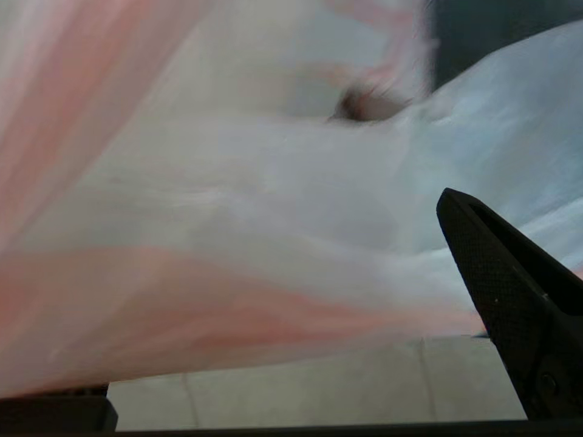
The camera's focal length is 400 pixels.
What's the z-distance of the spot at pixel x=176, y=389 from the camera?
The camera is separated from the spot at pixel x=176, y=389 by 0.503 m.
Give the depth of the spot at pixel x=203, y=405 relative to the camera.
The depth at the spot at pixel x=203, y=405 is 0.507 m.
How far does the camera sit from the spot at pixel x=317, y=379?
Relative to the camera, the spot at pixel x=317, y=379 sits at a depth of 0.516 m.
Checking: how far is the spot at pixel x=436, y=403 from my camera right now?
In this image, the depth of the spot at pixel x=436, y=403 is roughly 0.532 m.
